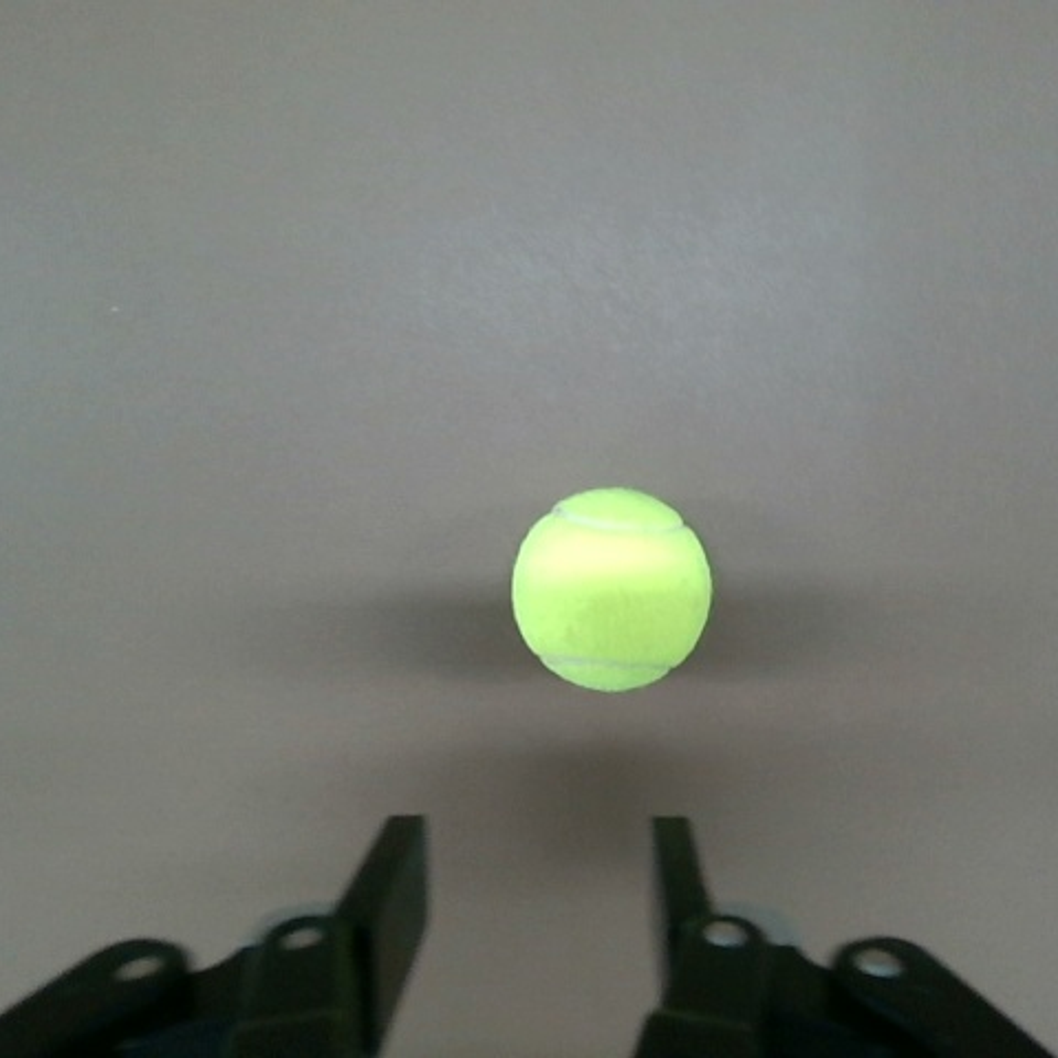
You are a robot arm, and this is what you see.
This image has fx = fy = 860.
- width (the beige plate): beige plate not visible
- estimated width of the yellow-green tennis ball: 6 cm
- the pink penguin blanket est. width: pink penguin blanket not found
